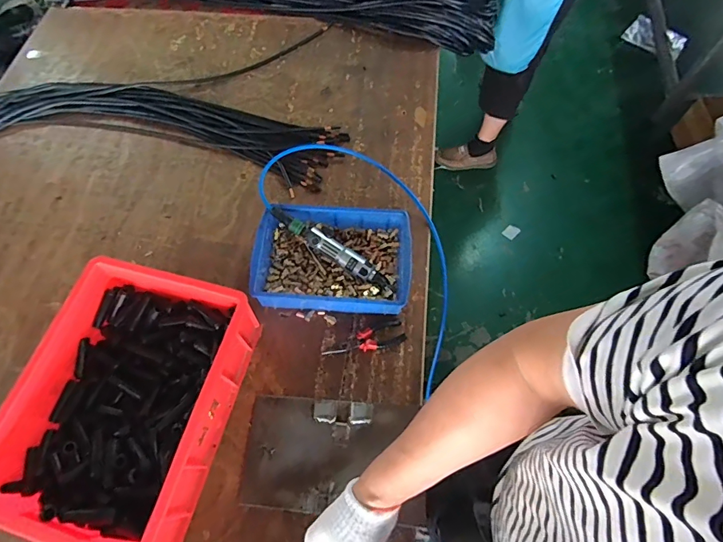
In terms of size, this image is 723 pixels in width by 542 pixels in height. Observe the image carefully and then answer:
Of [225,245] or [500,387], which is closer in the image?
[500,387]

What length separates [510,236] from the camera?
180.9 cm

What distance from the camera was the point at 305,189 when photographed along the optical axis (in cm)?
95.6

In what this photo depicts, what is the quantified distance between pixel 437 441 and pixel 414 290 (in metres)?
0.43

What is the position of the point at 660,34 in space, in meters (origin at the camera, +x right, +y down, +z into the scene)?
(1.472, -1.173, 2.155)

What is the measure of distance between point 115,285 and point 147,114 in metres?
0.51

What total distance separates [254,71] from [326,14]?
289mm

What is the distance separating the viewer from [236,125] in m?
1.01

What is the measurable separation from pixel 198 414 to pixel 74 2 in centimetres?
136.0

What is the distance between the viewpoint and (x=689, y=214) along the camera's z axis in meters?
1.54

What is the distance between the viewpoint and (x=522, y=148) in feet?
6.30

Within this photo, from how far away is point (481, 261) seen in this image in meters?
1.75

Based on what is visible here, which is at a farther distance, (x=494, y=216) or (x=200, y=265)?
(x=494, y=216)

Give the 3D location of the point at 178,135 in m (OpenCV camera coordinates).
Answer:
(-0.456, -0.336, 1.009)

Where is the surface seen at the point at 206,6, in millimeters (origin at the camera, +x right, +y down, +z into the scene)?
(-472, -805, 1229)

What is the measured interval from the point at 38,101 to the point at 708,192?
7.013 ft

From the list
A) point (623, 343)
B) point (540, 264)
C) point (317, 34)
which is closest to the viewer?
point (623, 343)

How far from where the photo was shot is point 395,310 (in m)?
0.79

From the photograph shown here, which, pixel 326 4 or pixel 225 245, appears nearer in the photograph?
pixel 225 245

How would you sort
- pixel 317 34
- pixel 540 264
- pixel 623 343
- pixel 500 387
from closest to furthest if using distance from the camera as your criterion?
pixel 623 343 < pixel 500 387 < pixel 317 34 < pixel 540 264

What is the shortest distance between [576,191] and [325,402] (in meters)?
1.61

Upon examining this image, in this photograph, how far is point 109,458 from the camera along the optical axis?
0.65 meters

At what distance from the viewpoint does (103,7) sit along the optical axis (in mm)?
1212
